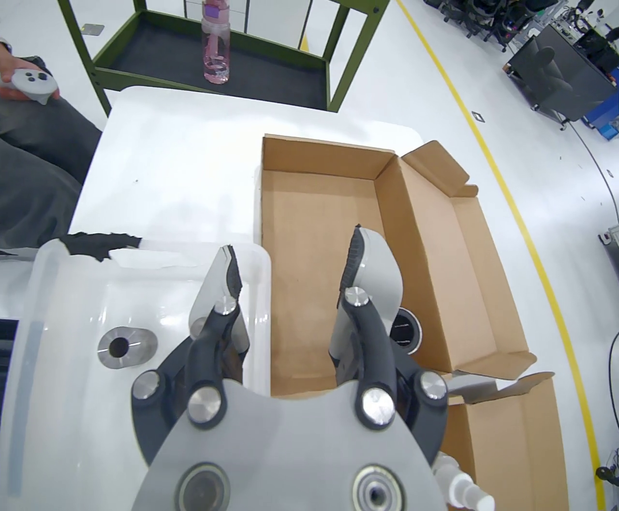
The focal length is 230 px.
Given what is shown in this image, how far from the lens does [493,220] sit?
1.43m

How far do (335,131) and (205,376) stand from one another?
474 mm

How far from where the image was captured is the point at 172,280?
28.8 cm

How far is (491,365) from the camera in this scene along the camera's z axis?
0.915 ft

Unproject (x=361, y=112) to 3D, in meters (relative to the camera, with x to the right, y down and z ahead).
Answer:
(0.393, -0.896, 1.507)

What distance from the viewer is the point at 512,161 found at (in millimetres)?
1778

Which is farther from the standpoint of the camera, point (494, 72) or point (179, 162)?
point (494, 72)

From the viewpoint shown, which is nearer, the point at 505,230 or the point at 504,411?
the point at 504,411

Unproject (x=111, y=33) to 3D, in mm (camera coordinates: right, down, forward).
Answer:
(-1160, -1303, 1268)

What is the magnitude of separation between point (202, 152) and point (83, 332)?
288mm

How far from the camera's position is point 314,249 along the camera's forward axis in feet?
1.13

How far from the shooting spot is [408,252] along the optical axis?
0.33m

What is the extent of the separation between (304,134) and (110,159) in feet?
1.03

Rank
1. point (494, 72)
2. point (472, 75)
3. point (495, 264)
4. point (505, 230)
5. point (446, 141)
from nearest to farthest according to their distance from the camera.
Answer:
point (495, 264) → point (505, 230) → point (446, 141) → point (472, 75) → point (494, 72)

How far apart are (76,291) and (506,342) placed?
0.64 meters

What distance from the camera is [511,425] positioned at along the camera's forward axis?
0.29 meters

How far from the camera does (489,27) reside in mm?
2845
